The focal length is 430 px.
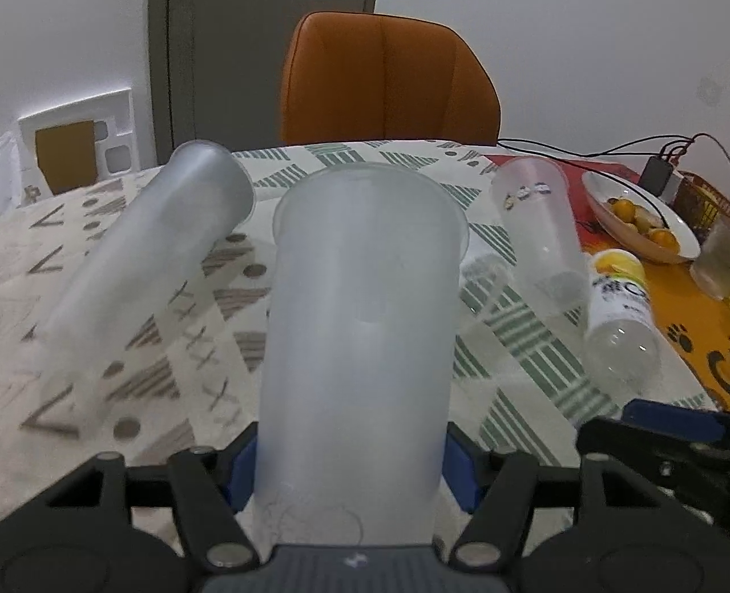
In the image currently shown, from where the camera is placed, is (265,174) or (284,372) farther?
(265,174)

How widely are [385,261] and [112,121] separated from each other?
160.1 centimetres

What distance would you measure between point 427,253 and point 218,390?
0.554 ft

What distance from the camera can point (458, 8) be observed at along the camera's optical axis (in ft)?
3.61

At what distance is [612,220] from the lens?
45.9cm

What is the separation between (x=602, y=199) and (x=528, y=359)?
363 millimetres

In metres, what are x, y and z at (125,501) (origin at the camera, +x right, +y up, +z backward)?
(-0.048, -0.040, -0.067)

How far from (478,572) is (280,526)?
0.240 feet

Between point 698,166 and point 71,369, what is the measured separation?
3.387 feet

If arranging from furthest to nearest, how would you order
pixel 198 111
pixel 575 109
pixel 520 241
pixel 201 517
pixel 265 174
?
pixel 198 111, pixel 575 109, pixel 265 174, pixel 520 241, pixel 201 517

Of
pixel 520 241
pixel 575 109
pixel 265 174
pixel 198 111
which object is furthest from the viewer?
pixel 198 111

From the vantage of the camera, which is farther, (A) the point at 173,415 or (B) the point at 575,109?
(B) the point at 575,109

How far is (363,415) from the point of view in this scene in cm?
11.5

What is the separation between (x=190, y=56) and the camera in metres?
1.29

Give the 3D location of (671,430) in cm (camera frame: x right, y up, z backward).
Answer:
(15.9, -6.5, -16.8)

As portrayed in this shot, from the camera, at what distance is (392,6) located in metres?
1.37

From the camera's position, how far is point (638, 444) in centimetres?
10.8

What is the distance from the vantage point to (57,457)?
0.18 metres

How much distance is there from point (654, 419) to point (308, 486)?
18.1 centimetres

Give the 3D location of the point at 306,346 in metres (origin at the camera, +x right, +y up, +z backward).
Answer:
(-0.017, -0.014, -0.123)

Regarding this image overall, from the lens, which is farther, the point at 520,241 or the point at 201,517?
the point at 520,241

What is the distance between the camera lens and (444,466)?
12.3 centimetres

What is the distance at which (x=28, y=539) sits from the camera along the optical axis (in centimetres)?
4.5
